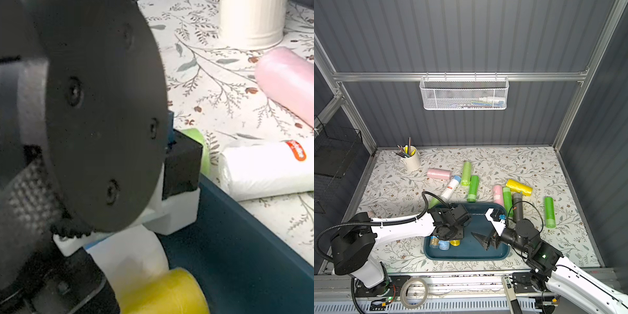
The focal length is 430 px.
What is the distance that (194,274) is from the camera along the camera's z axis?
0.332 metres

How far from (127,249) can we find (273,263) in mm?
95

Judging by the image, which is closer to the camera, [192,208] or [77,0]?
[77,0]

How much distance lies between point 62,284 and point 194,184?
92mm

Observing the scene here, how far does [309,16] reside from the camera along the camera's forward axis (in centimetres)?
68.6

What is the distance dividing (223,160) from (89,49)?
11.96 inches

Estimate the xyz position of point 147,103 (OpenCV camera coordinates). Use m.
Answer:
(-0.003, -0.014, 0.120)

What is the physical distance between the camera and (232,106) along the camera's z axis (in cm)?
51.0

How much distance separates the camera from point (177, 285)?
0.901 feet

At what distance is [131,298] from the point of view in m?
0.269

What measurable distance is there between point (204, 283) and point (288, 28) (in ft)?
1.488

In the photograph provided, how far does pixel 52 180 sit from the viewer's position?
0.088 metres

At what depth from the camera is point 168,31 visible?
26.61 inches

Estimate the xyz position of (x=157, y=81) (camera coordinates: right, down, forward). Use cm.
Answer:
(-0.1, -2.0, 12.5)

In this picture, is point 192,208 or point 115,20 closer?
point 115,20

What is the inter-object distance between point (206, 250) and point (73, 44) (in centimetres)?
25.4

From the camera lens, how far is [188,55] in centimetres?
61.1

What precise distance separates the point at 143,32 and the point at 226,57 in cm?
50.3

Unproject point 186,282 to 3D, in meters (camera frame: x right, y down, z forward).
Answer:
(0.017, 0.074, 0.277)

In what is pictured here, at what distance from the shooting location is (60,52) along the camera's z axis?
0.086 meters
